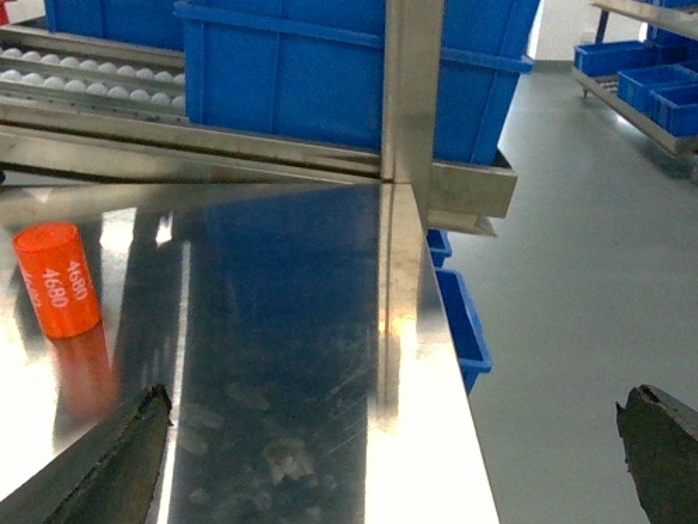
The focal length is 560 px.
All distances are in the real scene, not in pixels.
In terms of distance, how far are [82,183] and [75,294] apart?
403mm

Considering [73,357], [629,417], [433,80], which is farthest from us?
[433,80]

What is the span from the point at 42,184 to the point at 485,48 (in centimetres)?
61.3

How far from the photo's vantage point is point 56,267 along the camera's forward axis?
41.8cm

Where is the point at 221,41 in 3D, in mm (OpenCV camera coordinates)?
(-173, -298, 759)

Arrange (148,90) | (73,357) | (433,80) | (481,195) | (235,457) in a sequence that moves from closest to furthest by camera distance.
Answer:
1. (235,457)
2. (73,357)
3. (433,80)
4. (481,195)
5. (148,90)

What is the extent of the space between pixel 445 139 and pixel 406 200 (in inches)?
6.11

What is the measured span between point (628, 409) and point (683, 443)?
0.068 feet

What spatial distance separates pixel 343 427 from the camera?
0.366 meters

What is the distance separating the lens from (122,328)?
1.516 feet

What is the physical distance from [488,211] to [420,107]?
210 mm

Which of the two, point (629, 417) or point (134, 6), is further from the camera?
point (134, 6)

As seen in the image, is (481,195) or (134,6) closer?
(481,195)

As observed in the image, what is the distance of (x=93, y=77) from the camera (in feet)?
3.396

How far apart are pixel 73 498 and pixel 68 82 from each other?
1.075 m

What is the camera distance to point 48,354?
1.408 ft

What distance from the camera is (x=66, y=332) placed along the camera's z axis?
0.444 m

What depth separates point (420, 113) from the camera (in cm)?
69.9

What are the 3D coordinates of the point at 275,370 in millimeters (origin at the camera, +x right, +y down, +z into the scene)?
(-55, 81, 418)

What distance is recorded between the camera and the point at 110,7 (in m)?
1.161

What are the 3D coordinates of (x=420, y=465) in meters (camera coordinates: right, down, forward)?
(0.044, 0.125, 0.339)

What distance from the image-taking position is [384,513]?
30.8cm

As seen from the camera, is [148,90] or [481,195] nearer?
[481,195]
